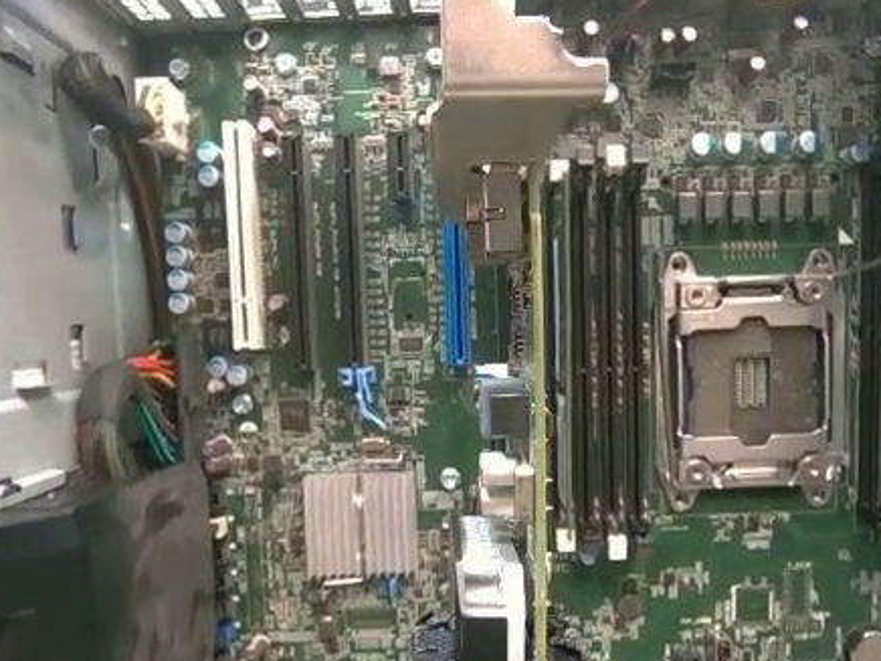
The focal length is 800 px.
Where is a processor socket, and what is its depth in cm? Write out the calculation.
Location: (752, 346)
Edges: (749, 276), (752, 487)
Size in the image = sqrt((752 - 749)^2 + (487 - 276)^2) = 211 px
Real size ≈ 8.3 cm
Distance from the camera = focal length * real size / size in the image = 800 * 8.3 / 211 = 31.5 cm
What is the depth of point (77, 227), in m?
0.261
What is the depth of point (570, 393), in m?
0.315
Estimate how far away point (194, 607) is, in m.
0.281
